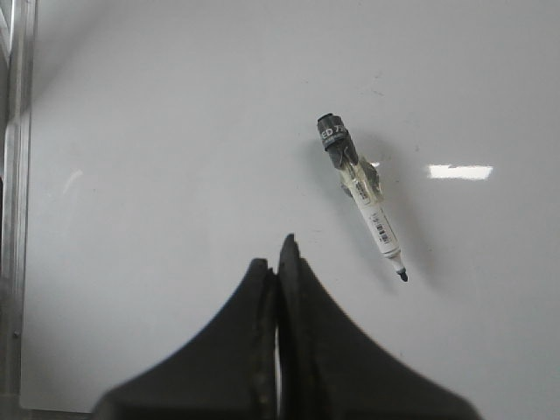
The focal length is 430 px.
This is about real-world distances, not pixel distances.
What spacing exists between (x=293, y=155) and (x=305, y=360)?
0.922ft

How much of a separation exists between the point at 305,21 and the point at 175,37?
0.111 metres

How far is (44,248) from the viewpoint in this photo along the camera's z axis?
363 millimetres

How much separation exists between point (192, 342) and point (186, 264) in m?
0.285

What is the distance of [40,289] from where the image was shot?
361 mm

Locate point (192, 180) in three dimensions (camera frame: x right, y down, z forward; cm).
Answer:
(-7.3, -0.8, 35.8)

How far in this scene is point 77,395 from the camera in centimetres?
35.5

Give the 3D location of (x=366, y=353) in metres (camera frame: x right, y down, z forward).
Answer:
(0.015, 0.029, 0.076)

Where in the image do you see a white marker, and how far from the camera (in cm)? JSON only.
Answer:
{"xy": [364, 197], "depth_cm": 32.2}

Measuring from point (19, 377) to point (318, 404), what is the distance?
39.0cm

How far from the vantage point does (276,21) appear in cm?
36.1

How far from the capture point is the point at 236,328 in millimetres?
84

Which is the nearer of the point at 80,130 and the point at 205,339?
the point at 205,339

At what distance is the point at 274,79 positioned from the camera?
1.177 feet

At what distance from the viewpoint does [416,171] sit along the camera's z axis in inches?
13.58

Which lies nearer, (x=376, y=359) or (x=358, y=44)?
(x=376, y=359)

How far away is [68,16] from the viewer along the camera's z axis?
1.229ft
